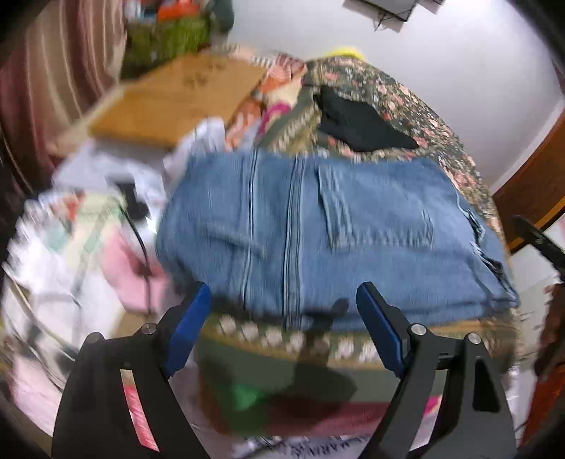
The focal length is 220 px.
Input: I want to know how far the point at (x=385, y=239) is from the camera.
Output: 179 mm
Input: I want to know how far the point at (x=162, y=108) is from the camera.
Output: 377 mm
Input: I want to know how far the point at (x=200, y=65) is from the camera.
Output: 529 mm
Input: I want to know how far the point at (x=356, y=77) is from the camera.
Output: 590 mm
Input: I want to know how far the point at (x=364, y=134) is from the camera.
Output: 437 mm
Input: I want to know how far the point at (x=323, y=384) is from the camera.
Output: 123 mm
